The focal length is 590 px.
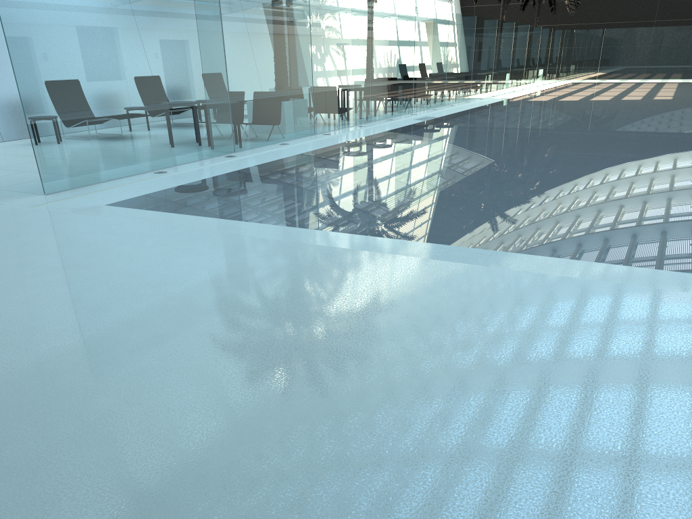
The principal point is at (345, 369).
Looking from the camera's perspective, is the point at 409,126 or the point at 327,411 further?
the point at 409,126

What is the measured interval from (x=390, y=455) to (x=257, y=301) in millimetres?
1935

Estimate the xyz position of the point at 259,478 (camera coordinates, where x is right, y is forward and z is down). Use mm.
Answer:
(-338, 2310, 427)

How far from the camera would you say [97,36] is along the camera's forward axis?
7617 mm

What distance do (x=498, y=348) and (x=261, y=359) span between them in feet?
4.33

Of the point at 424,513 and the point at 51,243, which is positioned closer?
the point at 424,513

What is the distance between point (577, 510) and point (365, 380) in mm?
1226

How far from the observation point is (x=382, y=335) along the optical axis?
3472 mm

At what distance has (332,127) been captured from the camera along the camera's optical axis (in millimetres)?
13275

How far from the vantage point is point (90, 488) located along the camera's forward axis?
7.46 ft

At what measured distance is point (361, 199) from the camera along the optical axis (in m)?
7.06

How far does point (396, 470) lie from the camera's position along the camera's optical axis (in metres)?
2.33

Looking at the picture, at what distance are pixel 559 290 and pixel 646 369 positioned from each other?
3.86 ft

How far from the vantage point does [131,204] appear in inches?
277

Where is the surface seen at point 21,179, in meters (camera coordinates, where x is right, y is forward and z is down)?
(-4.67, 8.49, -2.73)

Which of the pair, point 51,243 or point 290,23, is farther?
point 290,23

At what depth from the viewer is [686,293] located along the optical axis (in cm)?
397

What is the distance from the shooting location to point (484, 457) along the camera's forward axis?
7.86ft

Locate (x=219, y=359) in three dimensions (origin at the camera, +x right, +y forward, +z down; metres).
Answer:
(-0.69, 3.23, -0.05)

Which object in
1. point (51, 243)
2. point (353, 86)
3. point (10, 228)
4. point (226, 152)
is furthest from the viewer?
point (353, 86)

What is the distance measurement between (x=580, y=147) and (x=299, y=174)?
17.4 ft

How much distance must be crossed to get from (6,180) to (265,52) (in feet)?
16.6

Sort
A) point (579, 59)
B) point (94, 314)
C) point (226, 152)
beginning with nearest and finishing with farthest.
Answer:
point (94, 314) → point (226, 152) → point (579, 59)
